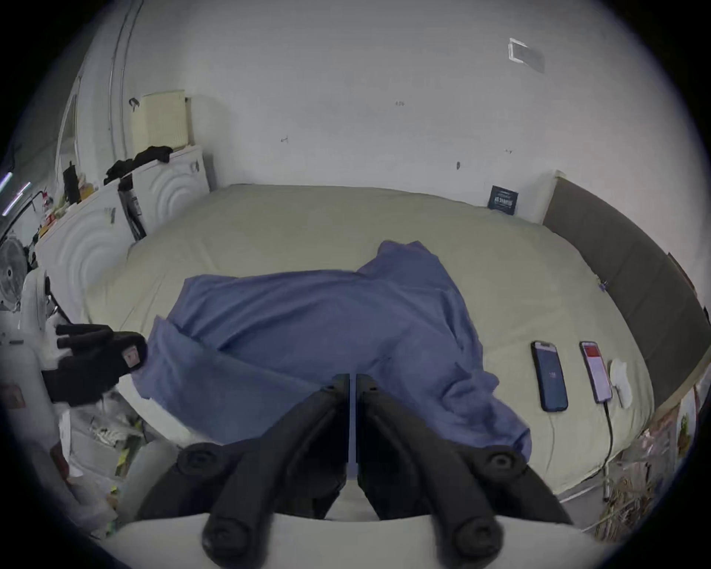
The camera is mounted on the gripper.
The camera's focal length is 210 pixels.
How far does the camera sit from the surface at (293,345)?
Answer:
0.310 m
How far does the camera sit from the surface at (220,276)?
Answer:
0.425 m
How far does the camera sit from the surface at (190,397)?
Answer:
0.215 m
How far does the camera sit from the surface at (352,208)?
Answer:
0.748 m
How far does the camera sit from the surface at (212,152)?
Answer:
1.071 m
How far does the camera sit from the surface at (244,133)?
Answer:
0.975 m
